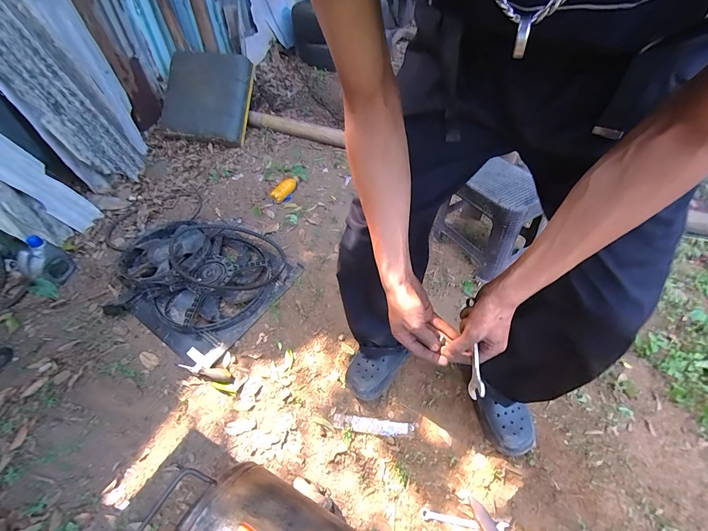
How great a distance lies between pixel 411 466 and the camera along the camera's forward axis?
0.77 m

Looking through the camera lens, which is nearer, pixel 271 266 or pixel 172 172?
pixel 271 266

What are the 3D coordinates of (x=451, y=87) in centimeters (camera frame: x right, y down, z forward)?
(13.0, -23.8, 43.4)

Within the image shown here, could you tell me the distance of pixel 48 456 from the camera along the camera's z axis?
0.80m

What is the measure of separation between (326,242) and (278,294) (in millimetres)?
292

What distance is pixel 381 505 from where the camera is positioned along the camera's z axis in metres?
0.73

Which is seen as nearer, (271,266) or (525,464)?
(525,464)

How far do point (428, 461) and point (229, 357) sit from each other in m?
0.62

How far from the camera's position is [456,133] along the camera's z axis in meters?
0.46

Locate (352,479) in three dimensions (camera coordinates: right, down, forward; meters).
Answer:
(-0.003, 0.506, 0.766)

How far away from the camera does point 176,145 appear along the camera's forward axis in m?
1.76

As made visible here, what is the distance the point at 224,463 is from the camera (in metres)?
0.80

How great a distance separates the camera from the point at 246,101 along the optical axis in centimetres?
171.8

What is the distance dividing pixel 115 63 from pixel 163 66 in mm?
315

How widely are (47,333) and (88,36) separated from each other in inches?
50.20

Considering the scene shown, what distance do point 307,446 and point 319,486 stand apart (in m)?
0.10

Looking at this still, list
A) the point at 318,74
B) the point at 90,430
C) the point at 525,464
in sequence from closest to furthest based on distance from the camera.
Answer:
the point at 525,464, the point at 90,430, the point at 318,74

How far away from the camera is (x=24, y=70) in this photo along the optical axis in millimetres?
1134

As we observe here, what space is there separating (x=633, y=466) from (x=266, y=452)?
877mm

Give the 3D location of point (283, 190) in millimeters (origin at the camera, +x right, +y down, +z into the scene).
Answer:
(-317, -334, 1444)

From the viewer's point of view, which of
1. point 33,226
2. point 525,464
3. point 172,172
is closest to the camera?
point 525,464

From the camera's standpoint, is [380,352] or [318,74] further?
[318,74]

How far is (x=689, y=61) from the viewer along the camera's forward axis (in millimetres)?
363
